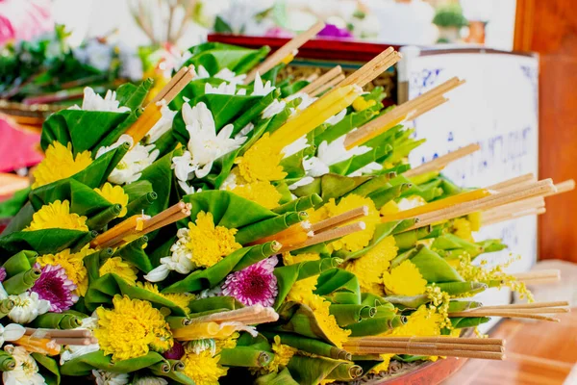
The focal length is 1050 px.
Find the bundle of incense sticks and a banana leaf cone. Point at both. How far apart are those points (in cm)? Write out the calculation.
Bundle of incense sticks: pixel (428, 346), depth: about 88.3 cm
Banana leaf cone: pixel (222, 269), depth: about 89.5 cm
Difference in the image plane: about 18.6 cm
Depth difference = 89.5 - 88.3 = 1.2 cm
Straight-line distance = sqrt(difference in the image plane^2 + depth difference^2) = sqrt(18.6^2 + 1.2^2) = 18.6 cm
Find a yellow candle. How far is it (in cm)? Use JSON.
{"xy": [437, 205], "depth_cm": 102.8}
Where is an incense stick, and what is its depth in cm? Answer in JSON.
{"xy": [284, 52], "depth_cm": 114.5}
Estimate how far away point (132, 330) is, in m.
0.875
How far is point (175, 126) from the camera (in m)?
0.971
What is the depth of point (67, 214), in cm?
91.9
